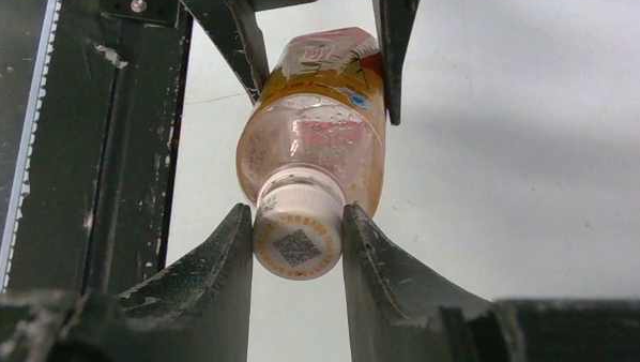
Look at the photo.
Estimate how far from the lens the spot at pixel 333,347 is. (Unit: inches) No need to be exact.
About 17 inches.
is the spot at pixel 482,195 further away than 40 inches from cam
no
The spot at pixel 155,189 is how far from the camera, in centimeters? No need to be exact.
Roughly 42 centimeters from the viewpoint.
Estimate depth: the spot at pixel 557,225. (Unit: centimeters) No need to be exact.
52 centimeters or so.
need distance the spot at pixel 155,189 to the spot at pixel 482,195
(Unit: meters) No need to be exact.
The distance is about 0.34 meters.
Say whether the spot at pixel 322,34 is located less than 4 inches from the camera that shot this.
no
